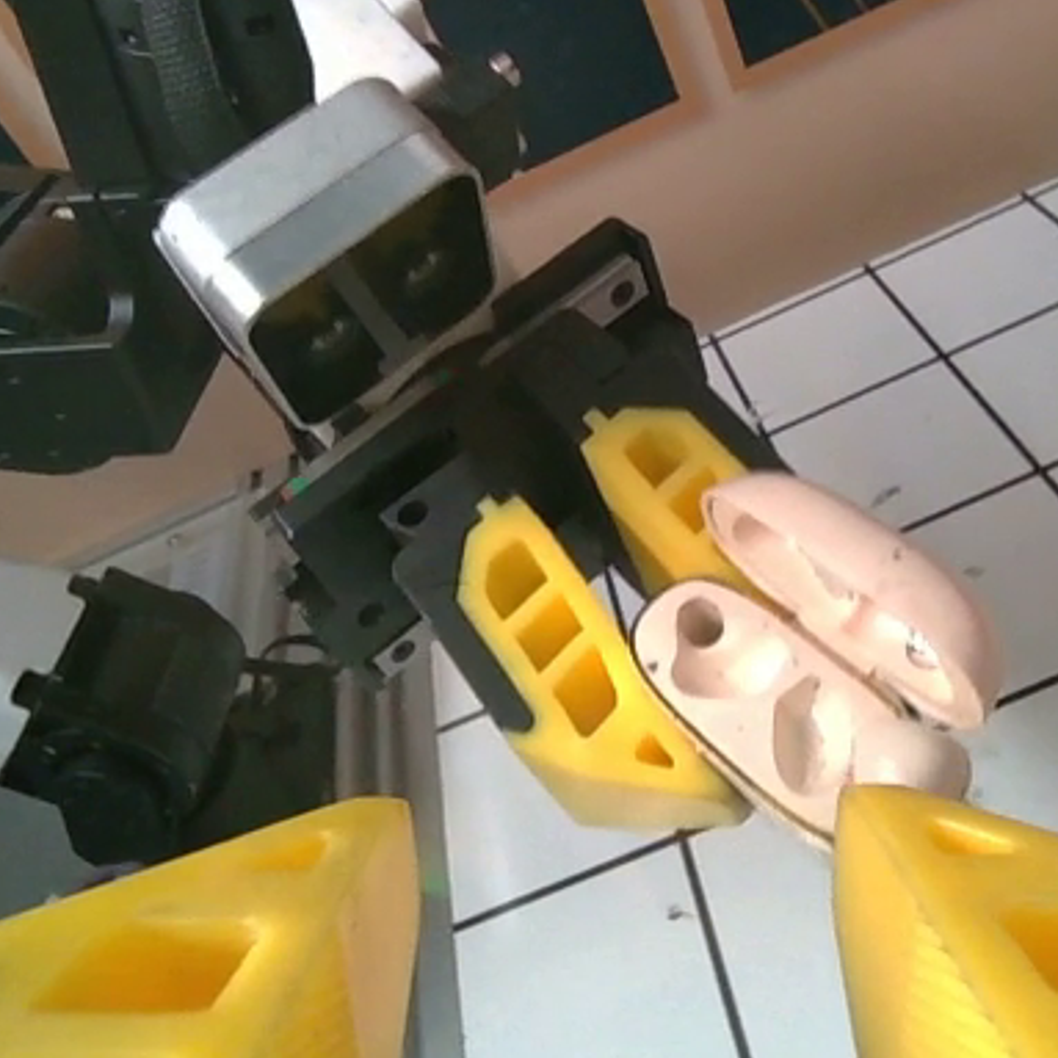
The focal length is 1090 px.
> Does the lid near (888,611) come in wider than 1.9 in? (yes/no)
No.
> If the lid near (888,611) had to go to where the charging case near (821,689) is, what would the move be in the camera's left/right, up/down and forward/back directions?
0.3 in left, 0.5 in down, 0.2 in forward.
